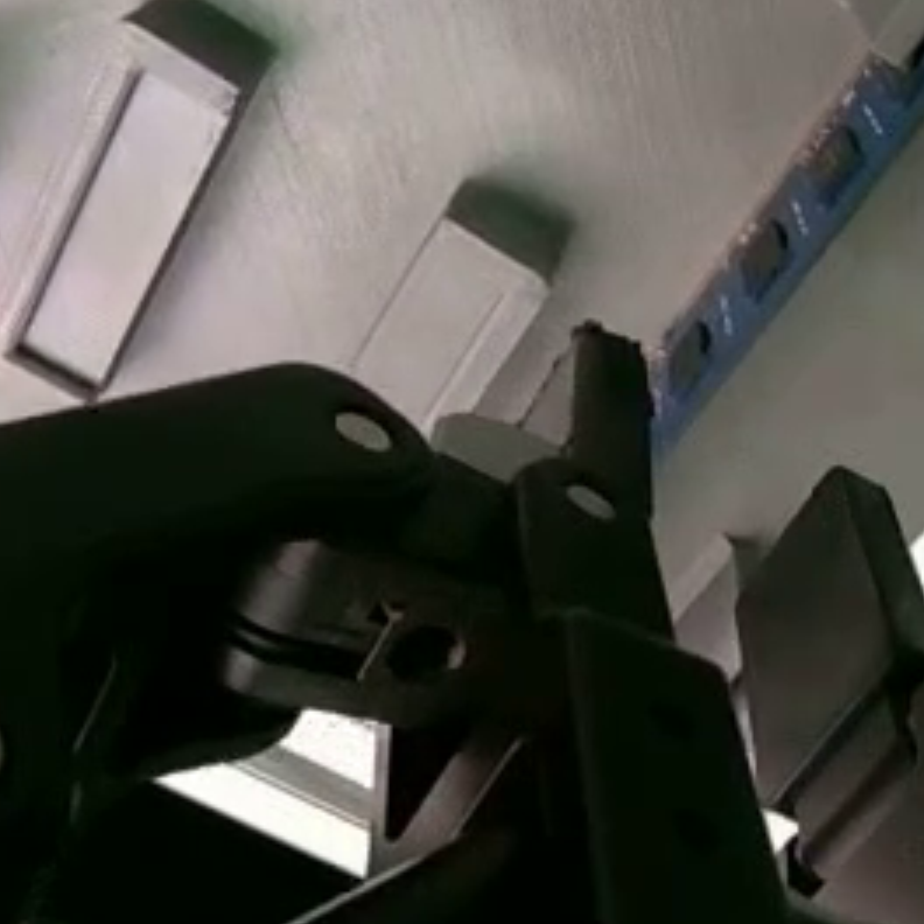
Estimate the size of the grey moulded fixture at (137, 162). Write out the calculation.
Physical span ≈ 5.9 cm
Endpoints: (32, 373), (215, 7)
Span in pixels = √((215 − 32)² + (373 − 7)²) = 409 px
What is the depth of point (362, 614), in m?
0.107
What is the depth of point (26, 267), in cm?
19.1
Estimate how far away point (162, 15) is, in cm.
17.9
